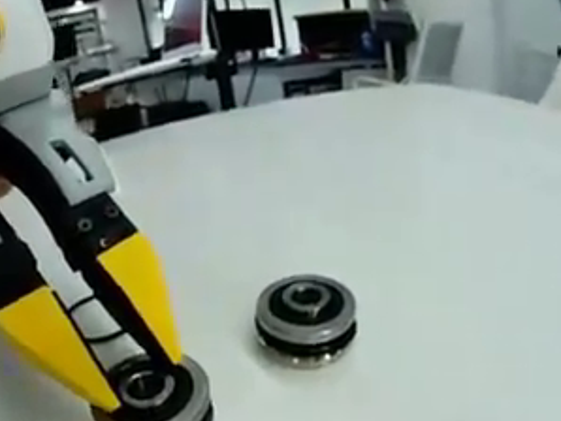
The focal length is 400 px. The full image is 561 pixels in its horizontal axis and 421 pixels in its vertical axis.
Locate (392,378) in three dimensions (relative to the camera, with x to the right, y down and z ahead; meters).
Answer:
(0.048, 0.064, 0.146)

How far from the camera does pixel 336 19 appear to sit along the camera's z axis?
9.179ft

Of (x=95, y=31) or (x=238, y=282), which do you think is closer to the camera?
(x=238, y=282)

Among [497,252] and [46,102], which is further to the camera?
[497,252]

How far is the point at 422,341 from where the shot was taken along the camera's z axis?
0.165 meters

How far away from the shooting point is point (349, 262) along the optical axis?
0.739ft

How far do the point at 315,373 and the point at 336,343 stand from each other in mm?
15

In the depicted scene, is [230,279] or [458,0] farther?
[458,0]

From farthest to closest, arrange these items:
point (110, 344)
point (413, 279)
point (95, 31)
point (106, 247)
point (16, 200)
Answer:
point (95, 31), point (16, 200), point (413, 279), point (110, 344), point (106, 247)

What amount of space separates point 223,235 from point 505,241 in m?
0.195

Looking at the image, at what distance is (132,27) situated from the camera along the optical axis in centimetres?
400.0

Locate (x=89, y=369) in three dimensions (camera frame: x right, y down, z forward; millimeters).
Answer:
(-58, 50, 107)

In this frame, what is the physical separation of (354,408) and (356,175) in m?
0.248

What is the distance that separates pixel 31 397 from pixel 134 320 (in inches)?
2.56

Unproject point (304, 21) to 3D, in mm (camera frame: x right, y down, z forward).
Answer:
(265, -1504, 2952)

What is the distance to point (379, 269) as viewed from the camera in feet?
0.713

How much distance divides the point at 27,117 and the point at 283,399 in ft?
0.506

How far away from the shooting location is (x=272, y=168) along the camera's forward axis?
1.256 ft

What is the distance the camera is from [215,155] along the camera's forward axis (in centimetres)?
43.6

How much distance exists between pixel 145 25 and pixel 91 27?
0.627 m

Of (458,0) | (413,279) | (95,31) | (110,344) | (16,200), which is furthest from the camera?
(95,31)

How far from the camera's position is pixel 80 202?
133 mm

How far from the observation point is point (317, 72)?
7.000 feet
